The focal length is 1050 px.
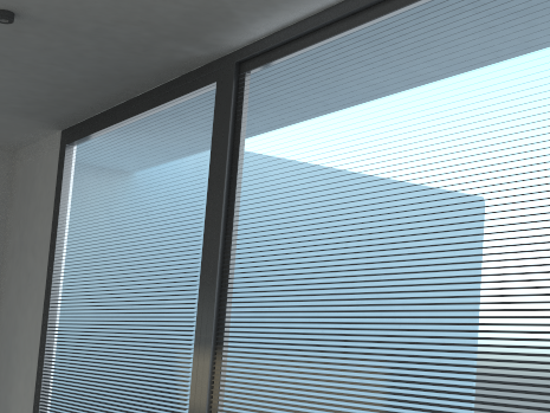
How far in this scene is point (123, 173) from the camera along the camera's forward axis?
16.7ft

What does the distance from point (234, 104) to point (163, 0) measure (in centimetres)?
63

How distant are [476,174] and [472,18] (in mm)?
476

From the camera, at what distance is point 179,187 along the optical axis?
4.54 metres

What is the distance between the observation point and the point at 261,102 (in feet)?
13.1

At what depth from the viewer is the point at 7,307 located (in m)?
6.39

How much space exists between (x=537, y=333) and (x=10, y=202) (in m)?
4.69

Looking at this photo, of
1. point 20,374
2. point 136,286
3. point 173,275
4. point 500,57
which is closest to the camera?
point 500,57

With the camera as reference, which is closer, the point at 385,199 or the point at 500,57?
the point at 500,57

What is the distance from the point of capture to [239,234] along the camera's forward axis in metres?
3.97

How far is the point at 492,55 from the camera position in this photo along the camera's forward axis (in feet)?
9.68

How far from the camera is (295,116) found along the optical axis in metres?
3.81

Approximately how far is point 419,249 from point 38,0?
5.57ft

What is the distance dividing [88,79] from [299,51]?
1369mm

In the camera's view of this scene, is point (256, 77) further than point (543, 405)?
Yes

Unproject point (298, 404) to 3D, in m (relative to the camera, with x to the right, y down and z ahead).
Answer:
(0.08, 0.66, 3.52)

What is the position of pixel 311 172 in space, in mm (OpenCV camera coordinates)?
(126, -118, 3658)

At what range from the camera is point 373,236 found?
3297mm

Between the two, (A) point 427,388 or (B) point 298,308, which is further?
(B) point 298,308

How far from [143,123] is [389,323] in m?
2.22

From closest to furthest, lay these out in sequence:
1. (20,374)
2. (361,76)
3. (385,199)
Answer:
(385,199) < (361,76) < (20,374)

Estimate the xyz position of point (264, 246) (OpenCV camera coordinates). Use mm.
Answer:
(-40, 148, 3862)

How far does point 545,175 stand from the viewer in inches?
107
